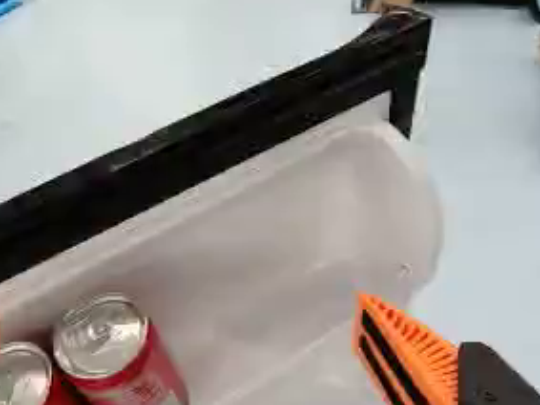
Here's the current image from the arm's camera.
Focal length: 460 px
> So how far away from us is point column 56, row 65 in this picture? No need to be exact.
2.1 m
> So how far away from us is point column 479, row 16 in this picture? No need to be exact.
2.0 m
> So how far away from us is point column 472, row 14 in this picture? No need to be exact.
2.0 m
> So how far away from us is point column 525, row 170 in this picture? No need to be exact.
1.4 m
